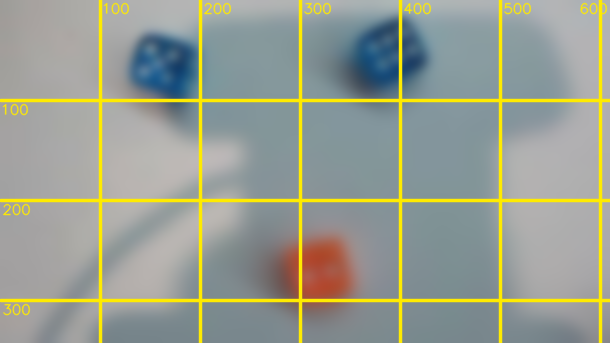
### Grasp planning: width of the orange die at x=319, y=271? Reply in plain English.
Edge to edge, the orange die at x=319, y=271 spans 1.3 cm.

